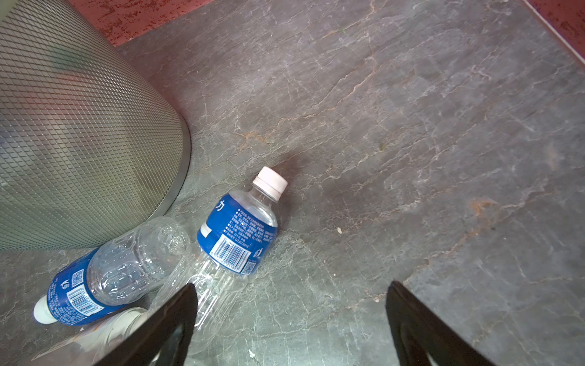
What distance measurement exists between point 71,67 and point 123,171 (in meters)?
0.089

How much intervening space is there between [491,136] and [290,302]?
0.828 feet

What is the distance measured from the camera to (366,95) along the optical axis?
0.251 m

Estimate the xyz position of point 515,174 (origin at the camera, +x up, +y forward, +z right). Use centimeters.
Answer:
(0.3, 19.0, 21.0)

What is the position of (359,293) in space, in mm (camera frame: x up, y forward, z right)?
(-101, 191, 65)

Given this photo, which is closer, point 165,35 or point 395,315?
point 395,315

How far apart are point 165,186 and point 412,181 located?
0.282 metres

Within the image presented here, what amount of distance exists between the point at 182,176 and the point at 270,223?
155mm

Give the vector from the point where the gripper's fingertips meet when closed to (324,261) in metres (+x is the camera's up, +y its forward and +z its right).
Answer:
(-0.028, 0.112, 0.036)

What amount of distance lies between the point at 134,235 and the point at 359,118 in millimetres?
267

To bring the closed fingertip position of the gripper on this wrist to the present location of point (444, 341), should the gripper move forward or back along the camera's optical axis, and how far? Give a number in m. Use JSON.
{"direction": "back", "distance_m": 0.034}

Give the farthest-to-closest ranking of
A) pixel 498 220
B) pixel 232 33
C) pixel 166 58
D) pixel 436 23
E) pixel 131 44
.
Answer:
pixel 131 44 → pixel 166 58 → pixel 232 33 → pixel 436 23 → pixel 498 220

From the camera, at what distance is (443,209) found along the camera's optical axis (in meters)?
0.195

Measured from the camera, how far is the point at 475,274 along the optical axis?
17.5cm

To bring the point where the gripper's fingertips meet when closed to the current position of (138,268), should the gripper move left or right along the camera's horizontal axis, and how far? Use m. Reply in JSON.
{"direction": "left", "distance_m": 0.138}

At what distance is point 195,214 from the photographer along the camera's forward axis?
0.258m

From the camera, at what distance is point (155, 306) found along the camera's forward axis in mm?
219

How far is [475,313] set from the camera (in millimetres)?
168

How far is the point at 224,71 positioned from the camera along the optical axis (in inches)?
12.68

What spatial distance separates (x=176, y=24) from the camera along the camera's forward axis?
0.392 m

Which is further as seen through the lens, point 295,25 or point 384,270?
point 295,25

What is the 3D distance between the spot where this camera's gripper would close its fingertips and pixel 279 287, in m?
0.127

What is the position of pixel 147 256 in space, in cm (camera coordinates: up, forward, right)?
(-6.8, 19.1, -13.1)

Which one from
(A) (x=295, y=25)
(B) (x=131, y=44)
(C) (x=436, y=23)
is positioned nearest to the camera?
(C) (x=436, y=23)

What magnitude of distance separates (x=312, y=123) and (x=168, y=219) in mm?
196

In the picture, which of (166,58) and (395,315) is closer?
(395,315)

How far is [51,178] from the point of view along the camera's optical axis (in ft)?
0.547
